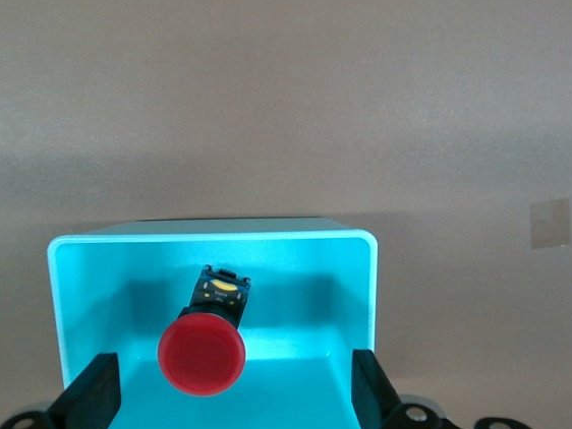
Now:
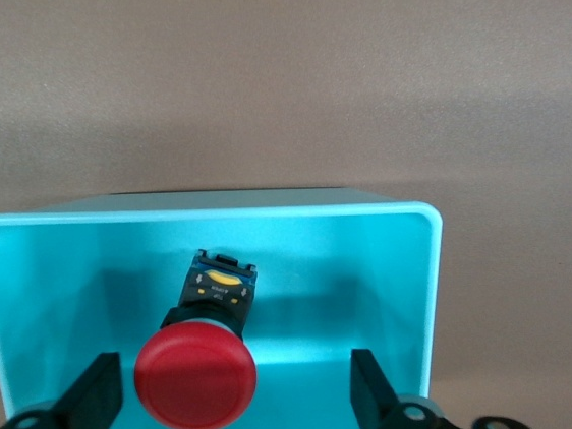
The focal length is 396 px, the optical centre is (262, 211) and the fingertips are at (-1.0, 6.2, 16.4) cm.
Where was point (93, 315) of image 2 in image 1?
[121, 315]
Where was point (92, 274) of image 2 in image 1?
[121, 283]
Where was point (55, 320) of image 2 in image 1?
[96, 318]
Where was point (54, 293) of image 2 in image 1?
[96, 296]
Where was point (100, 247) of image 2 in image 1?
[128, 262]
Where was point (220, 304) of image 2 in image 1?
[221, 304]
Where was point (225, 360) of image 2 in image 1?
[223, 342]
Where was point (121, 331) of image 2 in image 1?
[141, 328]
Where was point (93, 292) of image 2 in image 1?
[122, 297]
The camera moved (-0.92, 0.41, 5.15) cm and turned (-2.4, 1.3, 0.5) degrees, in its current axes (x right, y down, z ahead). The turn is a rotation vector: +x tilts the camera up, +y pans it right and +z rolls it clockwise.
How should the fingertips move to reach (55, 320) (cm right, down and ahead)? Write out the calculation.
Match in image 1: (96, 318)
Lens distortion: small
Without the rotation = (96, 318) rotated by (2.4, -1.3, -0.5) degrees = (88, 303)
Disparity in x = 88 - 55 = 33 px
Pixels from centre = 88 - 262 = -174 px
Depth = (focal length * move right - pixels from centre * move ahead) / disparity = (396 * (-0.92) - (-174) * 5.15) / 33 = (-364.32 - (-896.1)) / 33 = 531.78 / 33 = 16.1 cm
Right of the camera = (x - centre x) * depth / focal length = (55 - 262) * 16.1 / 396 = -8.4 cm
Down from the camera = (y - centre y) * depth / focal length = (320 - 211) * 16.1 / 396 = 4.4 cm
From the fingertips = (right, down, depth) - fingertips = (-8.4, 4.4, 16.1) - (-1.0, 6.2, 16.4) = (-7.4, -1.8, -0.3) cm
Between the fingers? no
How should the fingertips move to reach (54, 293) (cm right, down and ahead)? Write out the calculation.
Match in image 1: (96, 296)
Lens distortion: small
Without the rotation = (96, 296) rotated by (2.4, -1.3, -0.5) degrees = (87, 281)
Disparity in x = 87 - 54 = 33 px
Pixels from centre = 87 - 262 = -175 px
Depth = (focal length * move right - pixels from centre * move ahead) / disparity = (396 * (-0.92) - (-175) * 5.15) / 33 = (-364.32 - (-901.25)) / 33 = 536.93 / 33 = 16.3 cm
Right of the camera = (x - centre x) * depth / focal length = (54 - 262) * 16.3 / 396 = -8.6 cm
Down from the camera = (y - centre y) * depth / focal length = (293 - 211) * 16.3 / 396 = 3.4 cm
From the fingertips = (right, down, depth) - fingertips = (-8.6, 3.4, 16.3) - (-1.0, 6.2, 16.4) = (-7.6, -2.8, -0.1) cm
Between the fingers? no
